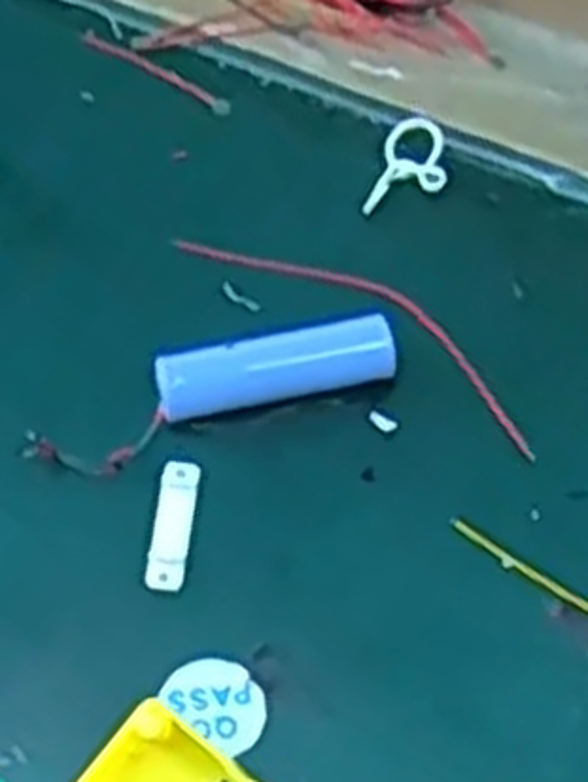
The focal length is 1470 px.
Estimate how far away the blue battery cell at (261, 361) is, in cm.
41.0
